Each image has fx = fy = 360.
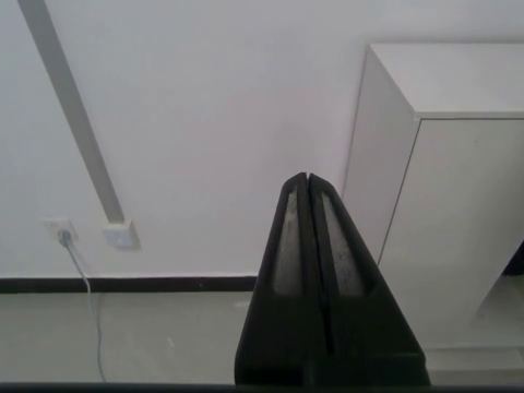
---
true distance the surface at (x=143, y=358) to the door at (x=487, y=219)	0.869 meters
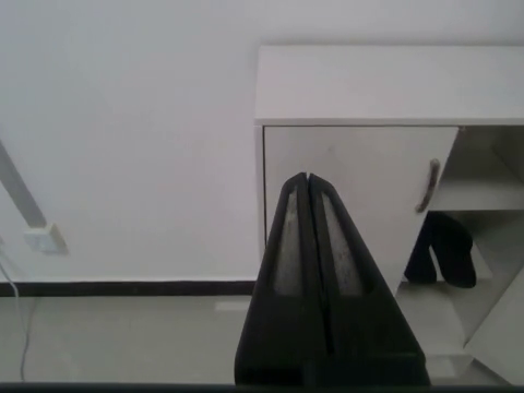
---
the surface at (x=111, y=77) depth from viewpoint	0.657 meters
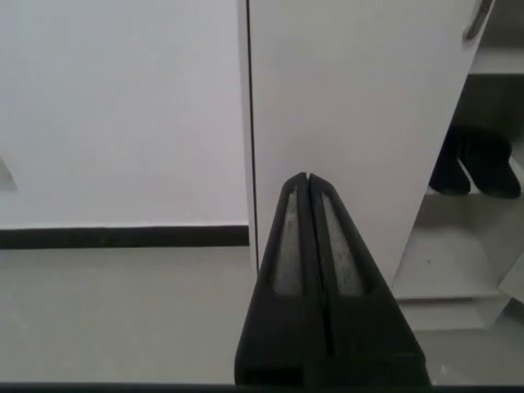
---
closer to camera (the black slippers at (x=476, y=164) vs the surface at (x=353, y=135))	the surface at (x=353, y=135)
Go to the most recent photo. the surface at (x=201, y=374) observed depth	0.689 meters
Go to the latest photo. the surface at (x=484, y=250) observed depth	0.721 meters
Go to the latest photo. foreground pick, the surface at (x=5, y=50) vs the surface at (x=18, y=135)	the surface at (x=5, y=50)
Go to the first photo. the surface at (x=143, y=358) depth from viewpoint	0.947 meters
